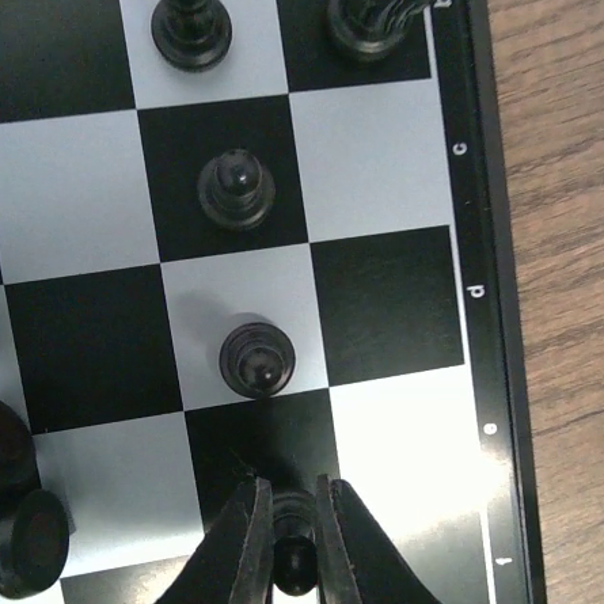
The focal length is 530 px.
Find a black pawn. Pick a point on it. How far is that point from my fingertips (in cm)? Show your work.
Where the fingertips would meet: pixel (295, 511), depth ≈ 9.5 cm
Black pawn: pixel (192, 25), depth ≈ 9.8 cm
Forward = object depth - fingertip depth = 9.8 - 9.5 = 0.3 cm
Right of the fingertips ≈ -1.9 cm
Down from the fingertips ≈ -8.9 cm
Straight-line distance = √(forward² + right² + down²) = √(0.3² + (-1.9)² + (-8.9)²) = 9.1 cm
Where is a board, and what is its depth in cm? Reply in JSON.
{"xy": [34, 133], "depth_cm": 10.6}
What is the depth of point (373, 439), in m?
0.12
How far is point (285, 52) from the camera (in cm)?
11.1
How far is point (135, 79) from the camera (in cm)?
10.8
